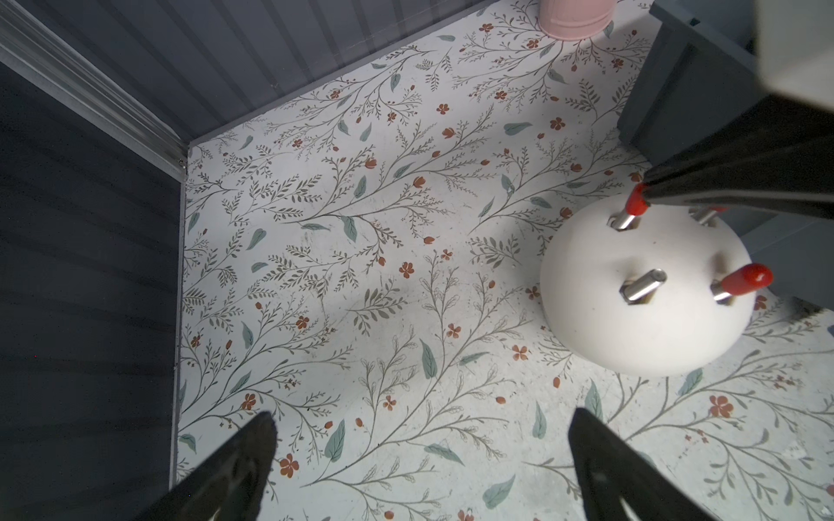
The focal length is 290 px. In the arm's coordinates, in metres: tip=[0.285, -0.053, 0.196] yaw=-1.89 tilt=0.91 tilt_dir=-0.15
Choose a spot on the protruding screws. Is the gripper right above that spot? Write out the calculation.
Protruding screws: pixel (624, 220)
Spot straight below the gripper: (459, 409)
Offset right in the picture: about 0.111 m
Offset up in the picture: about 0.097 m
Picture right, in the arm's axes = (cos(yaw), sin(yaw)) = (cos(-1.89), sin(-1.89)) = (-0.314, -0.949)
Picture up, in the arm's axes = (-sin(yaw), cos(yaw)) = (0.949, -0.314)
Move = offset right * picture right + offset up * picture up = 0.111 * (-0.314, -0.949) + 0.097 * (0.949, -0.314) = (0.057, -0.136) m
New position = tip + move = (0.285, -0.053) + (0.057, -0.136) = (0.342, -0.189) m
Length of the move = sqrt(0.057^2 + (-0.136)^2) = 0.147 m
Lined up (within 0.02 m)? 0.147 >= 0.02, so no
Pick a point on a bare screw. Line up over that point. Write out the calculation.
Bare screw: pixel (643, 287)
Spot straight below the gripper: (459, 409)
Offset right in the picture: about 0.110 m
Offset up in the picture: about 0.059 m
Picture right, in the arm's axes = (cos(yaw), sin(yaw)) = (cos(-1.89), sin(-1.89)) = (-0.314, -0.949)
Picture up, in the arm's axes = (-sin(yaw), cos(yaw)) = (0.949, -0.314)
Move = offset right * picture right + offset up * picture up = 0.110 * (-0.314, -0.949) + 0.059 * (0.949, -0.314) = (0.021, -0.123) m
New position = tip + move = (0.285, -0.053) + (0.021, -0.123) = (0.306, -0.176) m
Length of the move = sqrt(0.021^2 + (-0.123)^2) = 0.125 m
Lined up already (within 0.02 m)? 0.125 >= 0.02, so no
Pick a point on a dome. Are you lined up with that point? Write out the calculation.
Dome: pixel (645, 333)
Spot straight below the gripper: (459, 409)
Offset right in the picture: about 0.116 m
Offset up in the picture: about 0.039 m
Picture right, in the arm's axes = (cos(yaw), sin(yaw)) = (cos(-1.89), sin(-1.89)) = (-0.314, -0.949)
Picture up, in the arm's axes = (-sin(yaw), cos(yaw)) = (0.949, -0.314)
Move = offset right * picture right + offset up * picture up = 0.116 * (-0.314, -0.949) + 0.039 * (0.949, -0.314) = (0.001, -0.122) m
New position = tip + move = (0.285, -0.053) + (0.001, -0.122) = (0.286, -0.175) m
Length of the move = sqrt(0.001^2 + (-0.122)^2) = 0.122 m
Lined up (within 0.02 m)? 0.122 >= 0.02, so no
